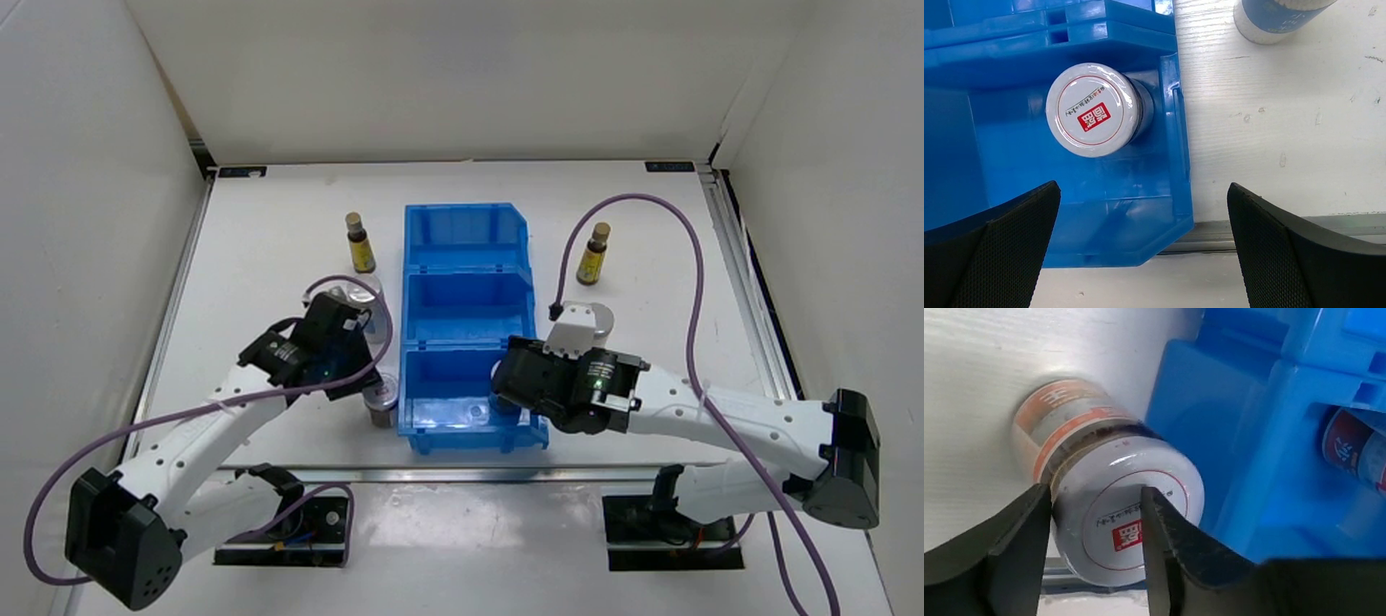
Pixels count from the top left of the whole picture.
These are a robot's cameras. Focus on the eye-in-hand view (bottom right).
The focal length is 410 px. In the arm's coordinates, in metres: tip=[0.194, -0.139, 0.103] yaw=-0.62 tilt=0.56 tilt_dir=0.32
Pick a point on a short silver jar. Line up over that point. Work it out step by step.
Short silver jar: at (1117, 534)
Going straight down, the gripper lands at: (1094, 494)
Gap right in the image ~ 0.006 m
Gap up in the image ~ -0.015 m
Image right, in the arm's axes = (cos(yaw), sin(yaw)) = (cos(-0.62), sin(-0.62)) = (0.814, -0.581)
Image up, in the arm's axes = (-sin(yaw), cos(yaw)) = (0.581, 0.814)
Move = gap right * image right + gap up * image up = 0.006 * (0.814, -0.581) + (-0.015) * (0.581, 0.814) = (-0.004, -0.016) m
Goal = tip + move = (0.194, -0.139) + (-0.004, -0.016) = (0.190, -0.155) m
Length of the move = sqrt((-0.004)**2 + (-0.016)**2) = 0.016 m
Lined up before the move (within 0.02 m)? 0.016 < 0.02, so yes
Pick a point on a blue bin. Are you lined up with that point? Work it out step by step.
Blue bin: at (1285, 318)
Going straight down, the gripper lands at: (1094, 494)
Gap right in the image ~ 0.064 m
Gap up in the image ~ 0.059 m
Image right, in the arm's axes = (cos(yaw), sin(yaw)) = (cos(-0.62), sin(-0.62)) = (0.814, -0.581)
Image up, in the arm's axes = (-sin(yaw), cos(yaw)) = (0.581, 0.814)
Move = gap right * image right + gap up * image up = 0.064 * (0.814, -0.581) + 0.059 * (0.581, 0.814) = (0.086, 0.011) m
Goal = tip + move = (0.194, -0.139) + (0.086, 0.011) = (0.280, -0.128) m
Length of the move = sqrt(0.086**2 + 0.011**2) = 0.087 m
Lined up (within 0.02 m)? 0.087 >= 0.02, so no
